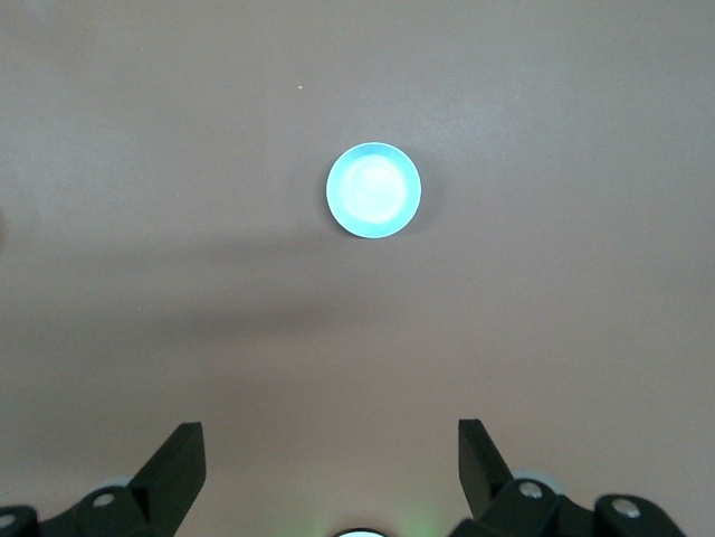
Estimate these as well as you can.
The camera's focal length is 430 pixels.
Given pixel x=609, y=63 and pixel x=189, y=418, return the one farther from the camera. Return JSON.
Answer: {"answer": "pixel x=189, y=418"}
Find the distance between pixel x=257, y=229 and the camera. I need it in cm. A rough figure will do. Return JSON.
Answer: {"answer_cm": 61}
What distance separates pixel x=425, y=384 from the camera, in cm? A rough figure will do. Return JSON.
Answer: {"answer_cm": 65}
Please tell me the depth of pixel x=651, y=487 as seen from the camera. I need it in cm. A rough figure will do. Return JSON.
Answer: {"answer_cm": 68}
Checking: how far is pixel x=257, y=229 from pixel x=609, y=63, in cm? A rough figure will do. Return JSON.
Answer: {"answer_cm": 51}
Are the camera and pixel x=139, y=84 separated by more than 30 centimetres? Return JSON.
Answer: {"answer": true}
